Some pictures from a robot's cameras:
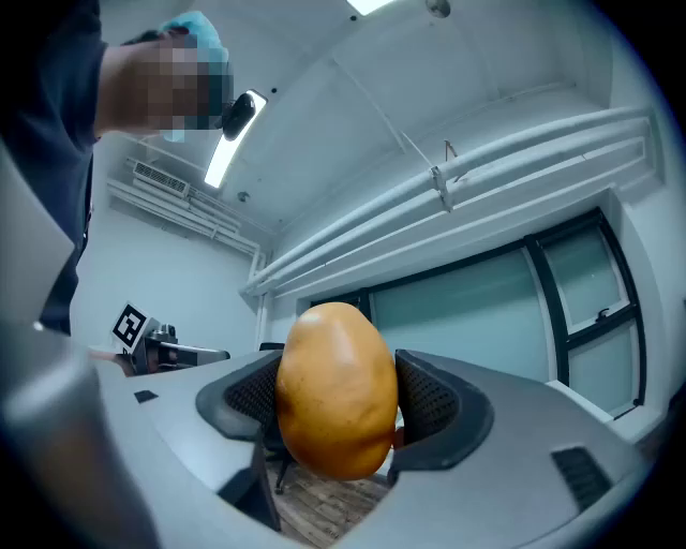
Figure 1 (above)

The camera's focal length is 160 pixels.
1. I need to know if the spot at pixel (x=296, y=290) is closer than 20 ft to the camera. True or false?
True
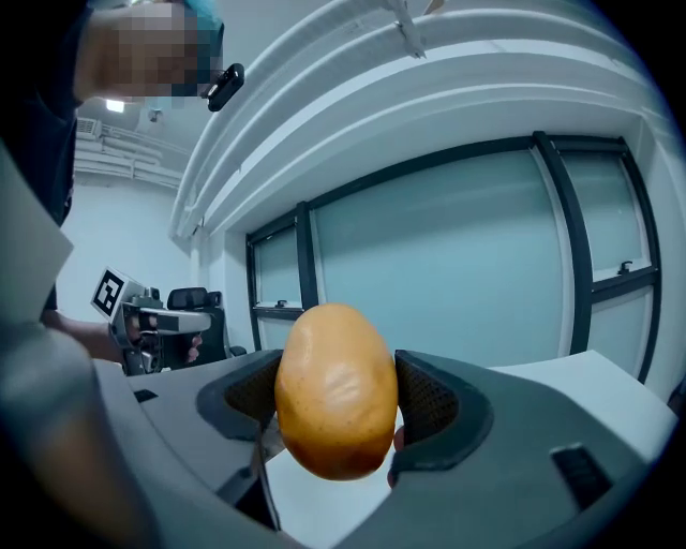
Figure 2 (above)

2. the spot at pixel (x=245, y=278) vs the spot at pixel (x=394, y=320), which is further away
The spot at pixel (x=245, y=278)
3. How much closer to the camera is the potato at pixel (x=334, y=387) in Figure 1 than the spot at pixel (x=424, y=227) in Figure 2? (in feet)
2.6 ft
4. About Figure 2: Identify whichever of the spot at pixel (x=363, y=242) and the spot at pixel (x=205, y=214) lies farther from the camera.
The spot at pixel (x=205, y=214)
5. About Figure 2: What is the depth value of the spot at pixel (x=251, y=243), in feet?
Approximately 5.7 ft
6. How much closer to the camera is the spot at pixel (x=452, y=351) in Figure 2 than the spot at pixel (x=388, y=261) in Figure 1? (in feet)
2.3 ft
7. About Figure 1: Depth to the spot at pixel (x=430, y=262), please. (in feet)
Approximately 4.3 ft
